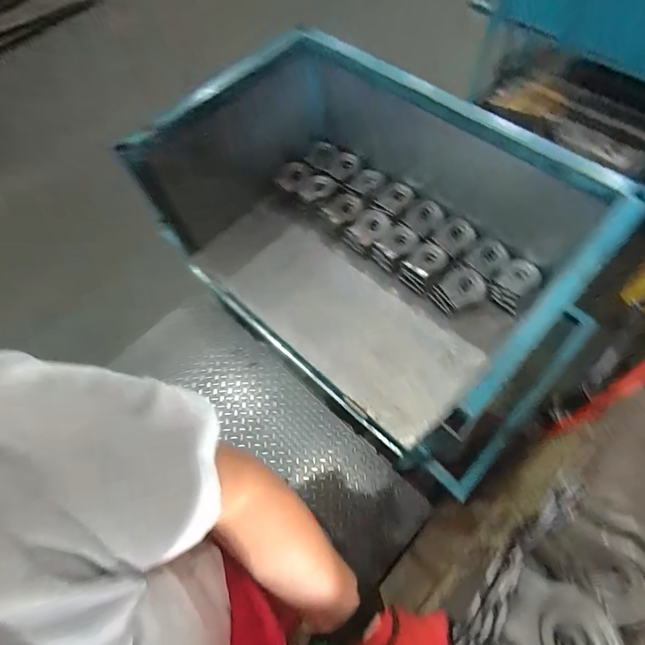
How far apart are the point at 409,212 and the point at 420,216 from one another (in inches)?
1.41

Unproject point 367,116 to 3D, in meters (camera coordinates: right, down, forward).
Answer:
(0.132, -0.594, 1.081)

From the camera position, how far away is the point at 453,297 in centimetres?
101.7

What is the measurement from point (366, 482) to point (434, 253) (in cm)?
76.2

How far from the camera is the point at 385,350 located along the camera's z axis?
1.111 metres

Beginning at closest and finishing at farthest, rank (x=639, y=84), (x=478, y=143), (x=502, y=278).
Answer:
(x=478, y=143) → (x=502, y=278) → (x=639, y=84)

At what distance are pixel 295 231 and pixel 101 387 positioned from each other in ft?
3.553

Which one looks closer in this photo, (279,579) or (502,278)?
(279,579)

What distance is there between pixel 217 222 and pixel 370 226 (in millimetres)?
475

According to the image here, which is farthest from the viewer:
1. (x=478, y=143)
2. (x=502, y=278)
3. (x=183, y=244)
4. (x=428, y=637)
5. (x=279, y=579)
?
(x=183, y=244)

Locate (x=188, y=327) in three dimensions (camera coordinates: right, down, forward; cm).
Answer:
(-51.6, 2.0, 143.0)

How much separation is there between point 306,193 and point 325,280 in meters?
0.277

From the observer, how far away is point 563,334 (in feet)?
3.304

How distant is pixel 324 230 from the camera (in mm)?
1192

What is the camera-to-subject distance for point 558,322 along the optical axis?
1.005 metres

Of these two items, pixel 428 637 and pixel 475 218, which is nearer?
pixel 428 637

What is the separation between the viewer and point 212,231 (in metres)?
1.176

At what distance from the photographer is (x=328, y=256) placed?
119.8cm

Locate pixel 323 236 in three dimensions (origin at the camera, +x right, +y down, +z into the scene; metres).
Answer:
(0.005, -0.279, 1.194)

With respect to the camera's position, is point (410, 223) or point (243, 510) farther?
point (410, 223)

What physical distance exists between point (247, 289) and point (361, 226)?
0.426 metres

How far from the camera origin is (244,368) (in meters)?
1.360

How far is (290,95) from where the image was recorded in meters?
1.042
